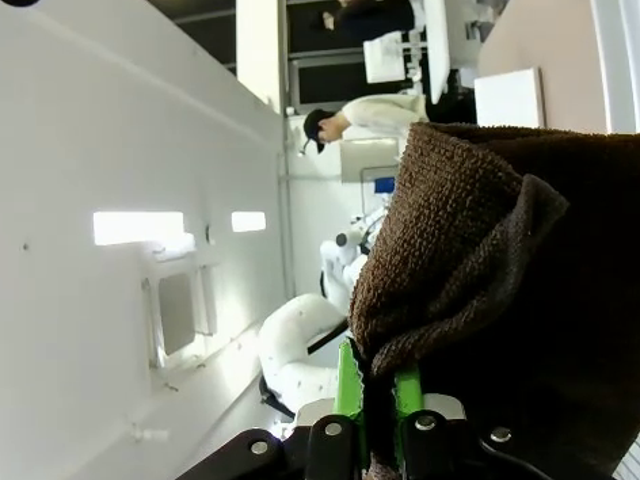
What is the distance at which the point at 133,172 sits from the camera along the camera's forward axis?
288.9 centimetres

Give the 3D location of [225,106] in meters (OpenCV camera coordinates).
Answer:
(-0.894, -1.237, 4.473)

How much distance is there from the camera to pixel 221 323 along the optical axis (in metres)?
4.049

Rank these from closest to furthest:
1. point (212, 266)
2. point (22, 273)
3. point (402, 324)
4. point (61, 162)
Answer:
1. point (402, 324)
2. point (22, 273)
3. point (61, 162)
4. point (212, 266)

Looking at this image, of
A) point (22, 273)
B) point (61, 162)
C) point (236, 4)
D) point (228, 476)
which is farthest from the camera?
point (236, 4)

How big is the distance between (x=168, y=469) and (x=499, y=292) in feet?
10.795

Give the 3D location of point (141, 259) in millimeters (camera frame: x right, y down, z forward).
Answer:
(-1101, 126, 2929)

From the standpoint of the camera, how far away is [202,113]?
3955 millimetres

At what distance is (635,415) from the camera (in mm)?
130

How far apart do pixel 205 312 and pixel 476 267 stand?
3.802m

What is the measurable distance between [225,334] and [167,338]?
100.5 cm

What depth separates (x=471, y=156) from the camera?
11.7cm

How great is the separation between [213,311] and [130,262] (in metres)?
1.207

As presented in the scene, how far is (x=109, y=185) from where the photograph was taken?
263.9 cm

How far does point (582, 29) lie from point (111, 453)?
8.937 feet

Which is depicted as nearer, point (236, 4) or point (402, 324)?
point (402, 324)

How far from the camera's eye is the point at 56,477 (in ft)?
6.166

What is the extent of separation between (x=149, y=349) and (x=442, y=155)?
3069 mm

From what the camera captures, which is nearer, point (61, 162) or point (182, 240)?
point (61, 162)

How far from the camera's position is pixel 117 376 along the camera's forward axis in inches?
99.77

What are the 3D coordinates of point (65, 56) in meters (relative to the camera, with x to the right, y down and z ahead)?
(-1.337, -0.930, 2.220)

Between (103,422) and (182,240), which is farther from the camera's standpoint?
(182,240)

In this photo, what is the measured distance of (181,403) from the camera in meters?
3.188
